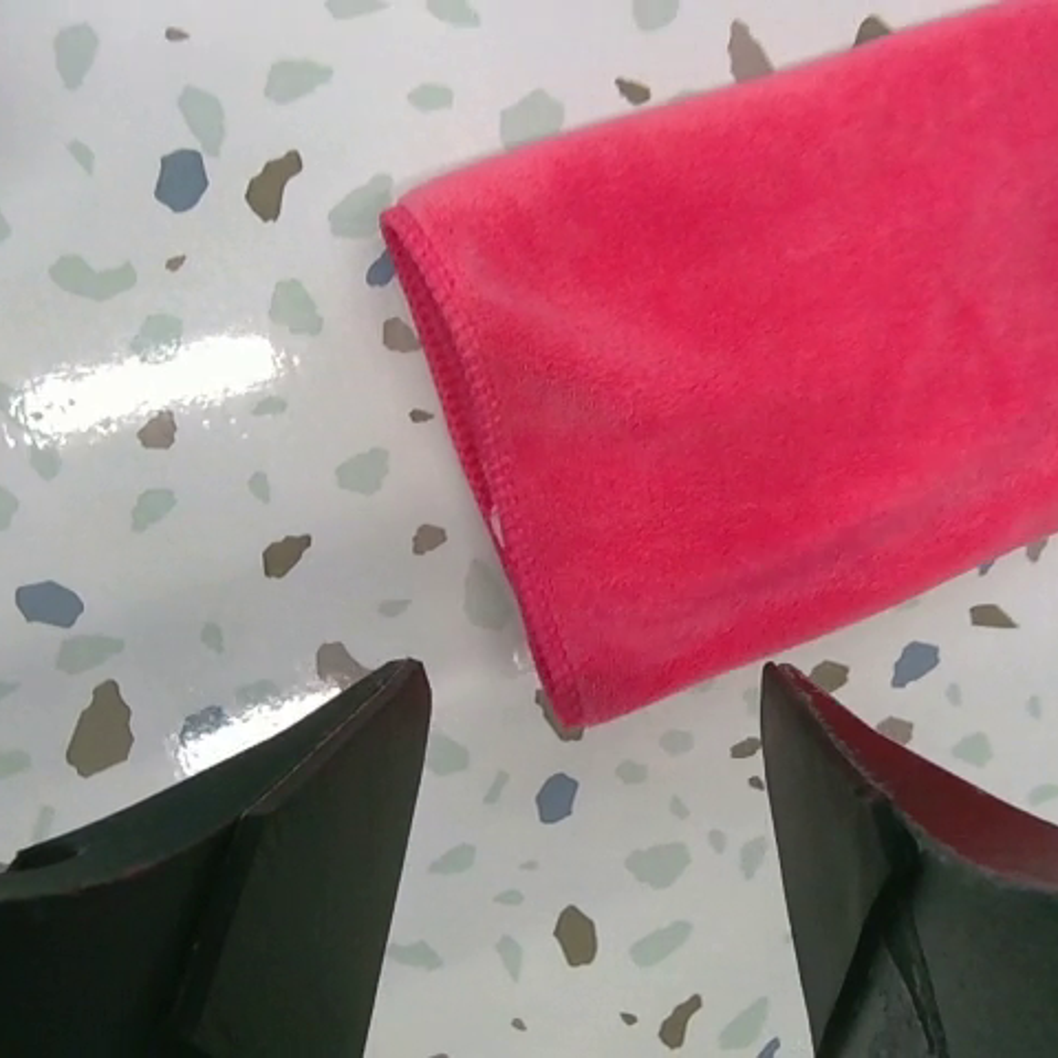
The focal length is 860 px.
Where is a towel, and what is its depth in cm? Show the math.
Position in the image: (792, 342)
Endpoints: (835, 57), (1000, 551)
Size in pixels = sqrt((1000 - 835)^2 + (551 - 57)^2) = 521 px
Physical size ≈ 15.2 cm
Distance = focal length * physical size / size in pixels = 860 * 15.2 / 521 = 25.1 cm
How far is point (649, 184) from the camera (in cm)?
22.4
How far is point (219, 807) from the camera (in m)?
0.084
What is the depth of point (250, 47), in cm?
21.6
